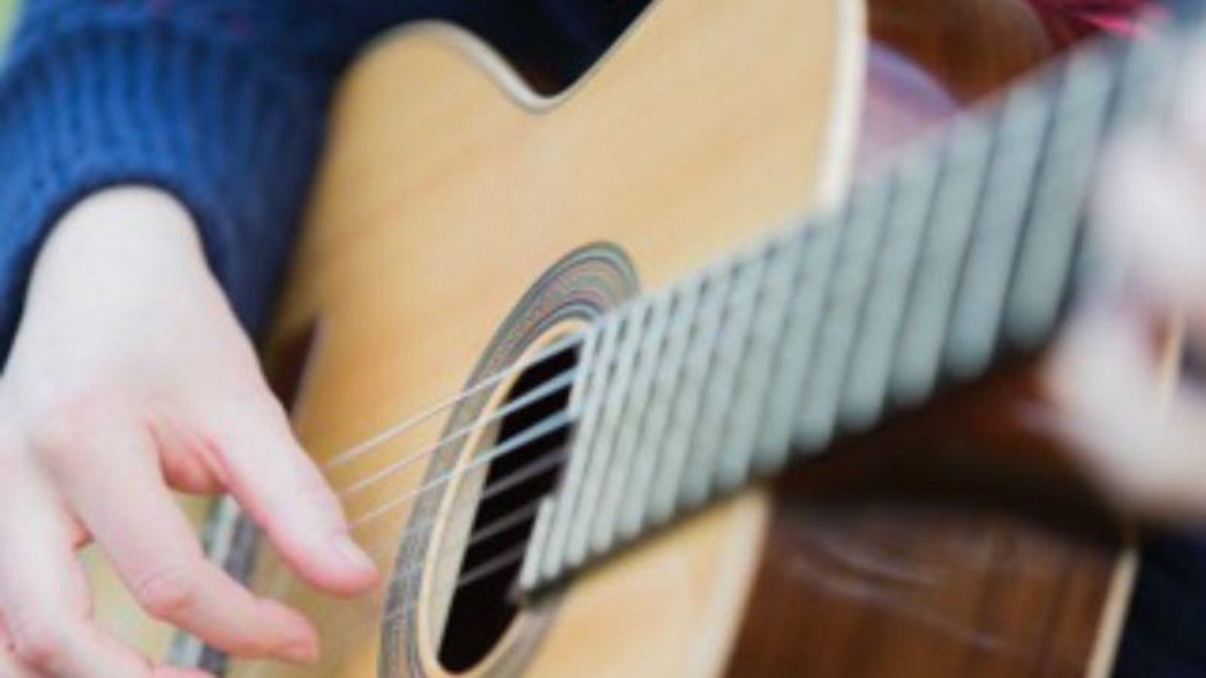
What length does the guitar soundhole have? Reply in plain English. close to 77 millimetres
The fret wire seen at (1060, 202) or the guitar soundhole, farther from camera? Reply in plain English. The guitar soundhole, by depth.
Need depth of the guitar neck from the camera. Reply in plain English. Its depth is about 598 millimetres.
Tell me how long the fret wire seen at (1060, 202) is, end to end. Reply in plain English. Probably 56 millimetres.
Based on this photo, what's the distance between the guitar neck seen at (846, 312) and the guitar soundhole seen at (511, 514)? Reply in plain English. Looks like 134 millimetres.
